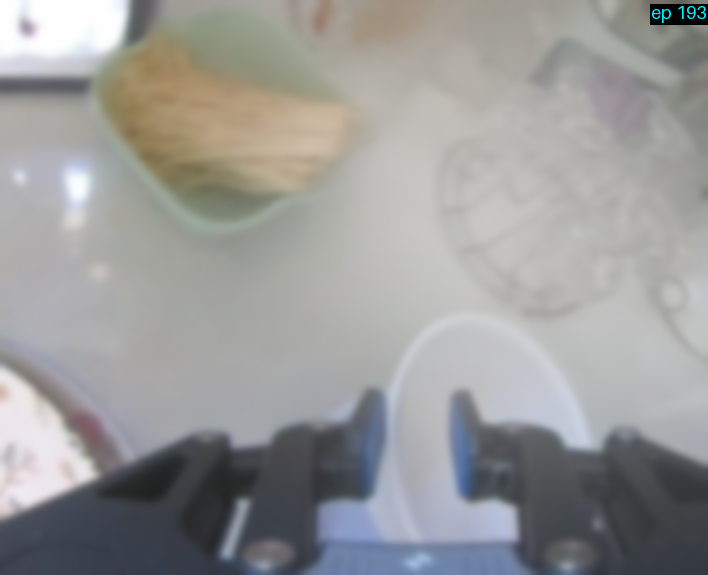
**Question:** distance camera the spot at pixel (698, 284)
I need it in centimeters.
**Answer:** 41.0

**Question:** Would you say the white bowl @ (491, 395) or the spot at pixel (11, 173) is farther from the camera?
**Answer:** spot at pixel (11, 173)

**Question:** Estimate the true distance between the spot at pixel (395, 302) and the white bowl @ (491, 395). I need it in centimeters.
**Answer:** 14.4

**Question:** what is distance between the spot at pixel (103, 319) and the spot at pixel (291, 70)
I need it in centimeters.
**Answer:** 19.2

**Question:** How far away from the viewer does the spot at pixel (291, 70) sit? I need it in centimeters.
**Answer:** 31.1

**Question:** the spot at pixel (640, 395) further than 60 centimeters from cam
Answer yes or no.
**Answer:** no

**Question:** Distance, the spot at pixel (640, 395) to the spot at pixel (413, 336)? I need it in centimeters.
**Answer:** 23.5

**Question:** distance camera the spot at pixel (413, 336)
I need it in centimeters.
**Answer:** 33.7

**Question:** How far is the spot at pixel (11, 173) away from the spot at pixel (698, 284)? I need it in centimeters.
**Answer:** 56.8

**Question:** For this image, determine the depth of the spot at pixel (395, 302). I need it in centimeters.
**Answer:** 34.1

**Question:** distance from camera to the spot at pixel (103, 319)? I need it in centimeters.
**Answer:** 26.5

